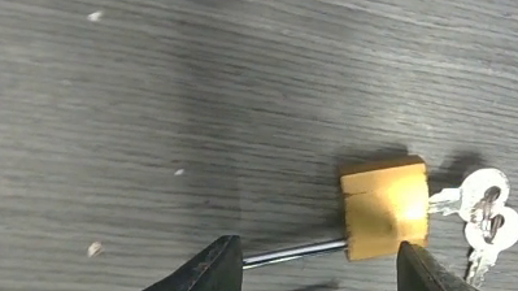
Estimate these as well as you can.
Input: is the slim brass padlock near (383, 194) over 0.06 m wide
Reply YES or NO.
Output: NO
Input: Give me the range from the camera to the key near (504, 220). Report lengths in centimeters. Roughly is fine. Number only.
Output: 18
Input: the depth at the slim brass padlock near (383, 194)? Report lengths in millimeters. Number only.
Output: 150
